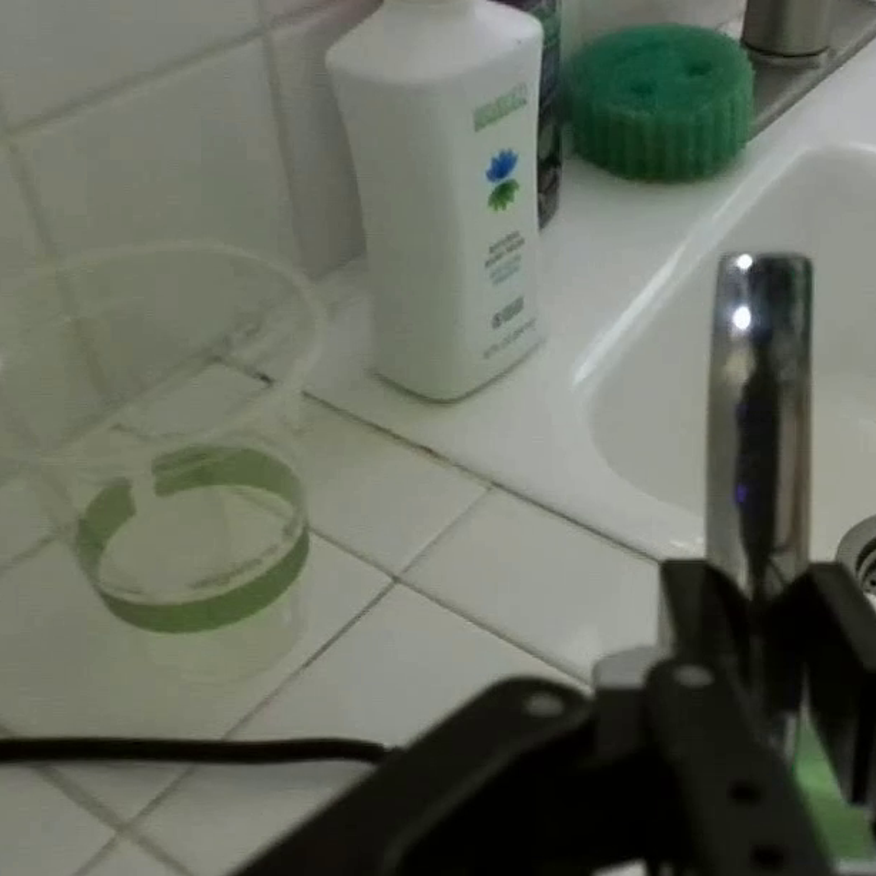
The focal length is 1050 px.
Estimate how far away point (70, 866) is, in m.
0.28
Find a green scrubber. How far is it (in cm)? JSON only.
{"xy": [658, 80], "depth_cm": 54.9}
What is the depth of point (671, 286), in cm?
50.2
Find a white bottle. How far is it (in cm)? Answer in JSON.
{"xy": [435, 66], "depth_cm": 33.2}
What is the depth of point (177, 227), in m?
0.40
